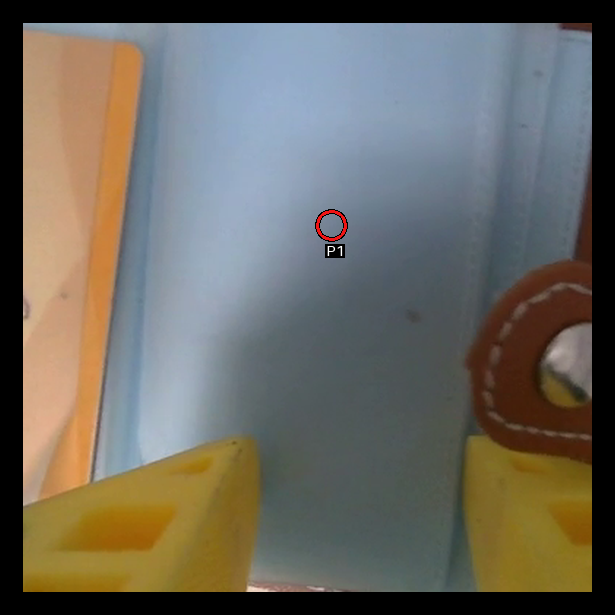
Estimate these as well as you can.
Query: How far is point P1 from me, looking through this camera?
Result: 8.5 centimetres.
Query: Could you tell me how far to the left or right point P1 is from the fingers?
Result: Left 0.5 centimetres.
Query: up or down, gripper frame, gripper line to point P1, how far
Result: Up 3.8 centimetres.
